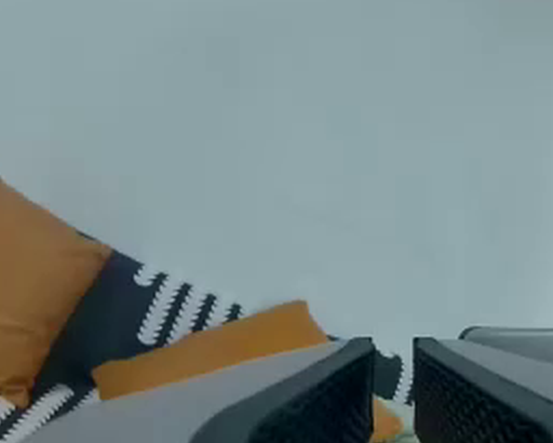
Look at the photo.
[INFO] camera-to-pixel [186, 316] distance: 82.7 cm
[INFO] pixel [201, 260] z distance from camera: 89.2 cm
[INFO] measured depth of pixel [165, 195]: 87.6 cm
